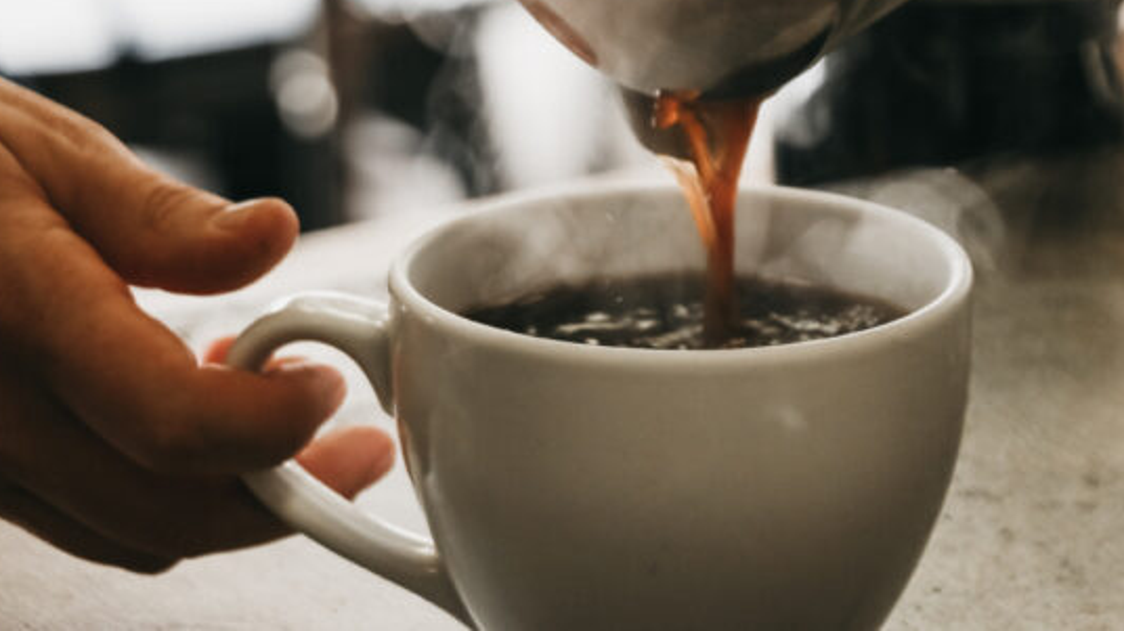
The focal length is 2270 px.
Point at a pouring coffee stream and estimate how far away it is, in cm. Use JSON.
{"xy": [709, 187], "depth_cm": 40.0}
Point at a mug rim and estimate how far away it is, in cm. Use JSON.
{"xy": [695, 355], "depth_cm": 34.1}
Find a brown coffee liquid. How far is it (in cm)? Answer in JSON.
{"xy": [682, 315], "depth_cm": 42.5}
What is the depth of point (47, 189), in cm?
39.7
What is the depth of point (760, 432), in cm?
34.4
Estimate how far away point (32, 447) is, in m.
0.393
